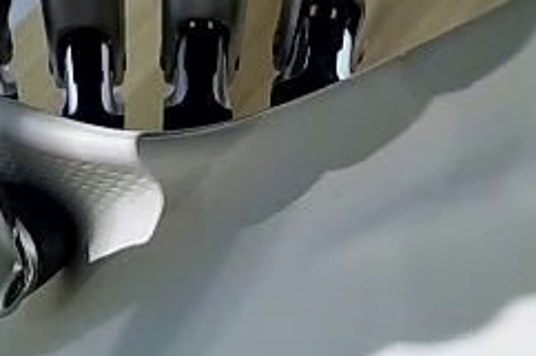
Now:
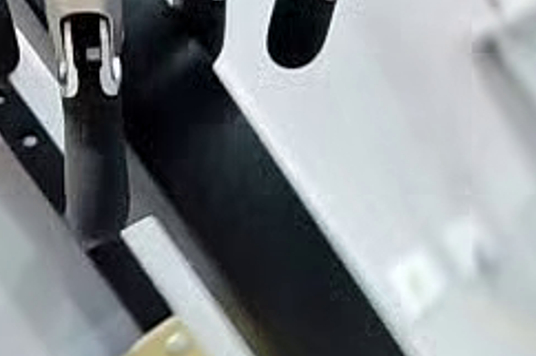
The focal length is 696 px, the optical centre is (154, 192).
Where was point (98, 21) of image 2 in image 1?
moved
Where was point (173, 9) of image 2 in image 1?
moved
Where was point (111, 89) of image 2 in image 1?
moved
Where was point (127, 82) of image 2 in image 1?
moved
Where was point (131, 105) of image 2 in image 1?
moved
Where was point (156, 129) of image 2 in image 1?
moved
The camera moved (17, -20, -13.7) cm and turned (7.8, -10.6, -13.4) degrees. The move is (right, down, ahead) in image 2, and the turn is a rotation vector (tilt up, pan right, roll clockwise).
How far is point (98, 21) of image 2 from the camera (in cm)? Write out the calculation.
Same point in image 1: it moved, so can't triangulate
Depth ≈ 12.4 cm
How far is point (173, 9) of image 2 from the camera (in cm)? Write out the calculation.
Same point in image 1: it moved, so can't triangulate
Depth ≈ 13.9 cm
